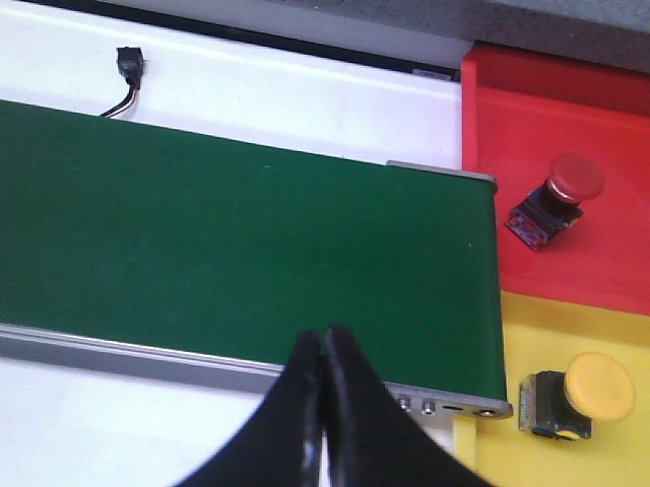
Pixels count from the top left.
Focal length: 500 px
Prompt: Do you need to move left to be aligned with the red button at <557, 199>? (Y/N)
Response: N

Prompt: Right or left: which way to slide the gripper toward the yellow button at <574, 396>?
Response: Looks like right.

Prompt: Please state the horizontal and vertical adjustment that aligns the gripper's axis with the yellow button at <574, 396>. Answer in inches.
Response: Move 5.2 in to the right and 4.3 in down.

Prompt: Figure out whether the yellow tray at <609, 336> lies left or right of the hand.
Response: Right, I think.

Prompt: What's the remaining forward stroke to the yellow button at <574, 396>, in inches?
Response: Close to 5.1 in.

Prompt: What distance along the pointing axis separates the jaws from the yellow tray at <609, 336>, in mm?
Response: 220 mm.

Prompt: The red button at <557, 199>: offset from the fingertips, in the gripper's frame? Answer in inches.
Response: The TCP reaches the red button at <557, 199> after a tool-frame translation of 6.4 in to the right, 1.3 in down and 9.7 in forward.

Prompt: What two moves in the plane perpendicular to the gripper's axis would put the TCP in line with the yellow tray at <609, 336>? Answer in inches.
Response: The sideways and vertical offset from the gripper's axis to the yellow tray at <609, 336> is 8.0 in to the right and 5.1 in down.

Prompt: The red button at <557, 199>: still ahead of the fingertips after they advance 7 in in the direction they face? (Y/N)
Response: Y

